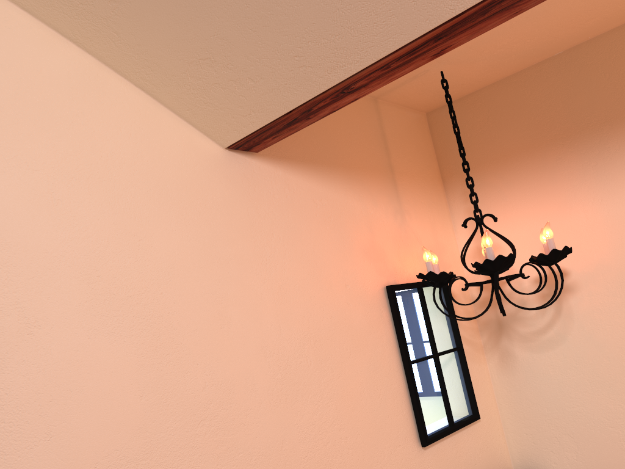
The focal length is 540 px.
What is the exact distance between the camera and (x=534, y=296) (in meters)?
2.43

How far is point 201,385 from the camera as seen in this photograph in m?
1.51

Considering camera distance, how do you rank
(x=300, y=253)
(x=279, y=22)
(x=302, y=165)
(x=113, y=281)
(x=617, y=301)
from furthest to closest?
1. (x=617, y=301)
2. (x=302, y=165)
3. (x=300, y=253)
4. (x=113, y=281)
5. (x=279, y=22)

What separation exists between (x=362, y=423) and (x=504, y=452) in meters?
1.00

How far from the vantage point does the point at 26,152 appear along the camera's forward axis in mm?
1325

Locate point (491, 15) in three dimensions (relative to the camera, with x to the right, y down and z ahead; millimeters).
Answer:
(400, -539, 1212)

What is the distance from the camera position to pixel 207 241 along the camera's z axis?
64.3 inches

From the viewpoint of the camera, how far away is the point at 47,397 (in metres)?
1.23

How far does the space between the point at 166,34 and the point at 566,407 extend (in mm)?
2157

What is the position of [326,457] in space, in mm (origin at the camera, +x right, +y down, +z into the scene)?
(45, 658, 1773)

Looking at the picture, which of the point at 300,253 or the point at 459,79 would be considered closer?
the point at 300,253

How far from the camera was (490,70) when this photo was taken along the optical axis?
94.7 inches

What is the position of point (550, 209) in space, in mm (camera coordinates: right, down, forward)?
(1041, -205, 2363)

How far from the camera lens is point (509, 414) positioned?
255cm

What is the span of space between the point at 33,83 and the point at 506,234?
199 cm

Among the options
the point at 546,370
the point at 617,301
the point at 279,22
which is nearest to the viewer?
the point at 279,22

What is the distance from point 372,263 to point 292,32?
106 cm

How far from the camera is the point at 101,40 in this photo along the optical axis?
1.47m

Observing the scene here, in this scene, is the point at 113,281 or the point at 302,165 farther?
the point at 302,165

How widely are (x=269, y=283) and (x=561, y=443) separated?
1573 mm

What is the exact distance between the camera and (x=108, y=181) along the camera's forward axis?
57.3 inches

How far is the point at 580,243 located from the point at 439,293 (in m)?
0.63
